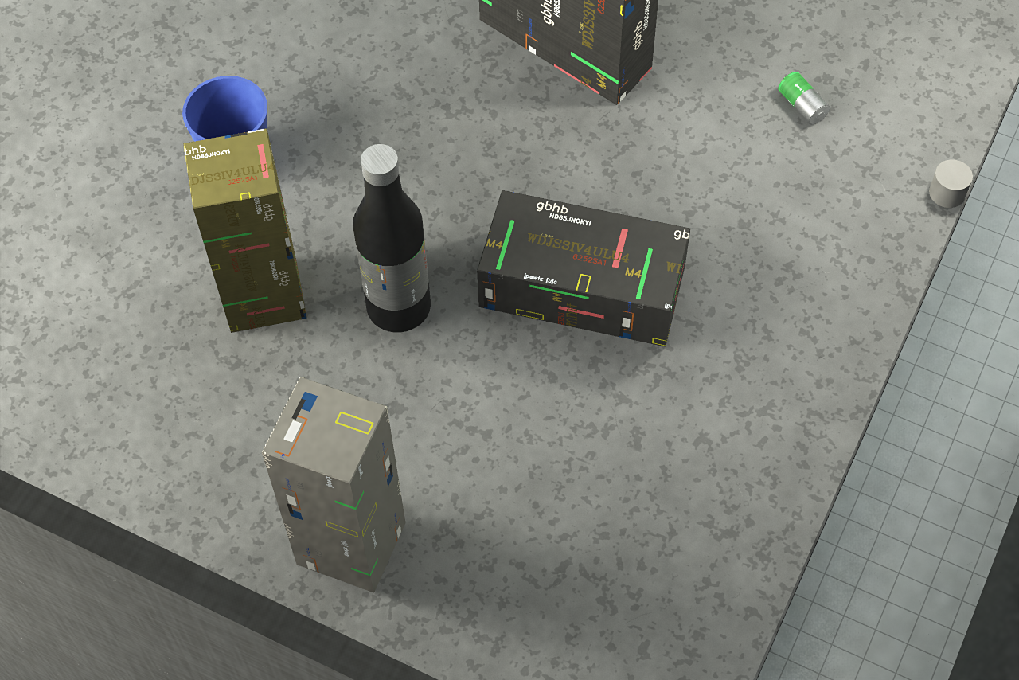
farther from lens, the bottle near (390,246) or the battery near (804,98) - The battery
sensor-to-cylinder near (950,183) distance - 1.63 m
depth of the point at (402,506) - 1.46 m
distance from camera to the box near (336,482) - 1.28 m
